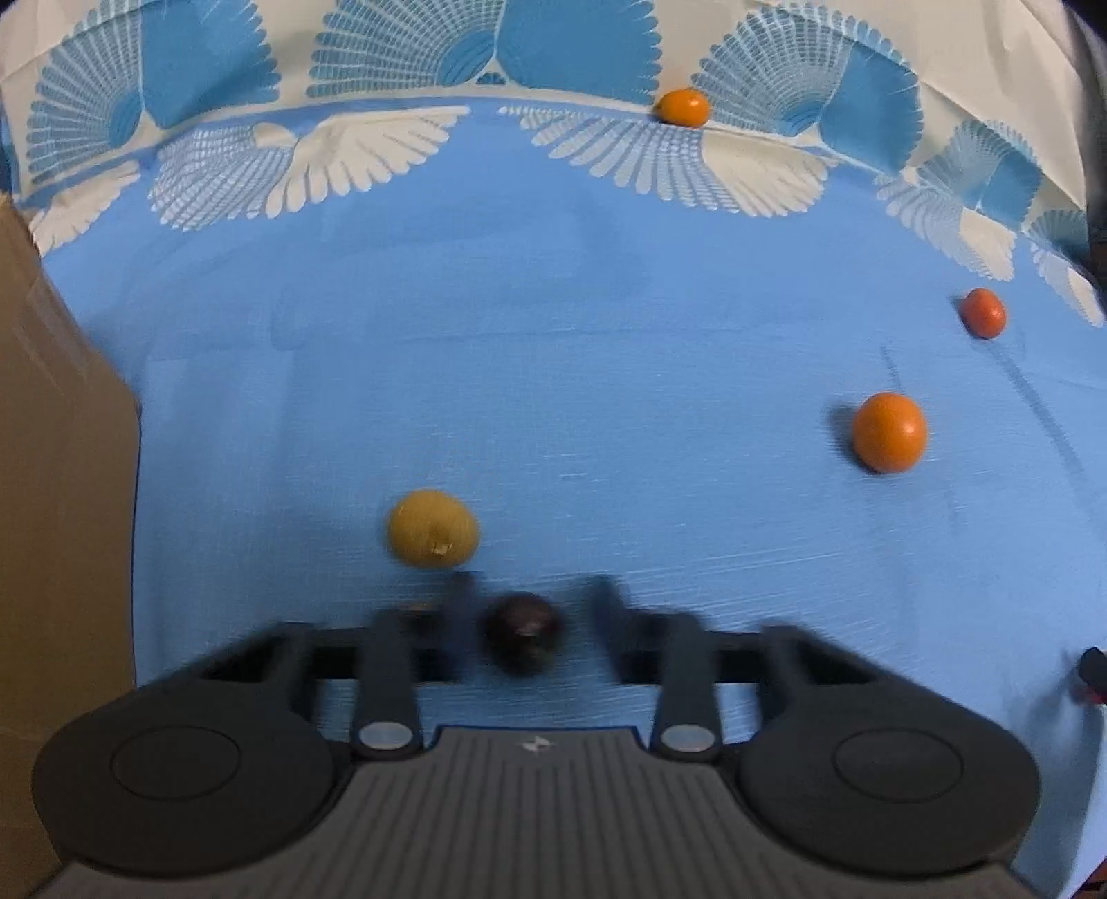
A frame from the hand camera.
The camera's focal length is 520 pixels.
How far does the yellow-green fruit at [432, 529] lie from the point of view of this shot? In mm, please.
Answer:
153 mm
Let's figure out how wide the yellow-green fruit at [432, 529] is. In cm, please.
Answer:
2.9 cm
